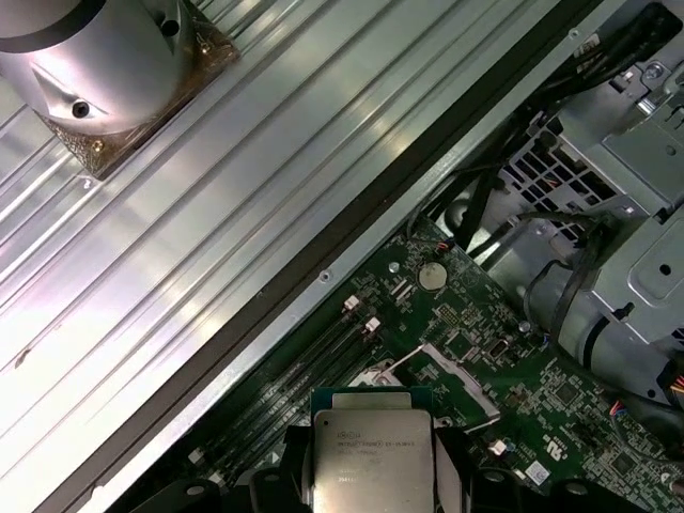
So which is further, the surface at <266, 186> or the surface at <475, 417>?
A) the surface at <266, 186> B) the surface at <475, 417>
A

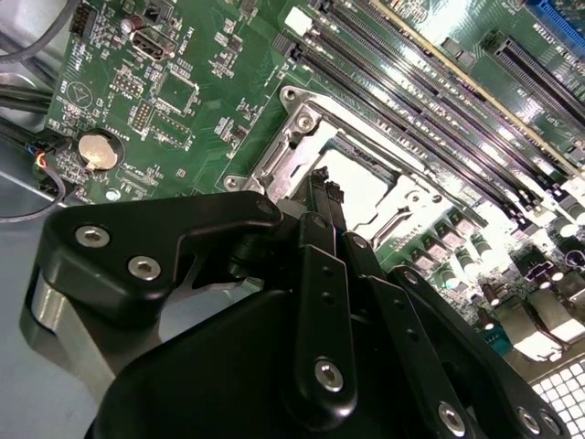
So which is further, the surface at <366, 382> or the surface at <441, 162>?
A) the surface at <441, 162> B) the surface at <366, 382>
A

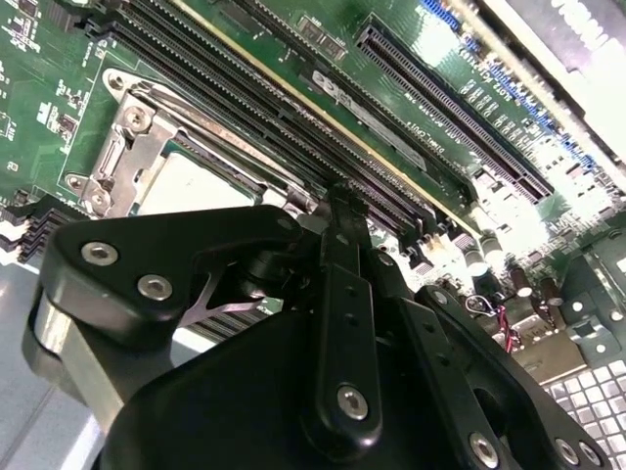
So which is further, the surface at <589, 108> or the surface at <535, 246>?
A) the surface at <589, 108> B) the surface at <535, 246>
B

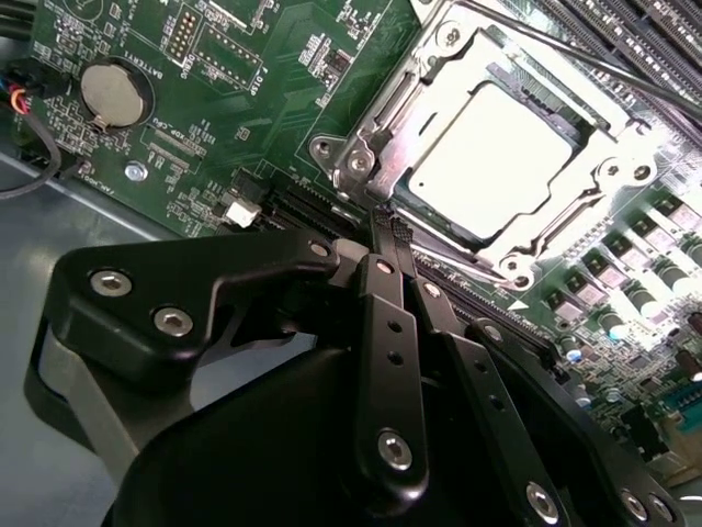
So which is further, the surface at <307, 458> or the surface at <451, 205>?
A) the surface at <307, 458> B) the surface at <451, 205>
B

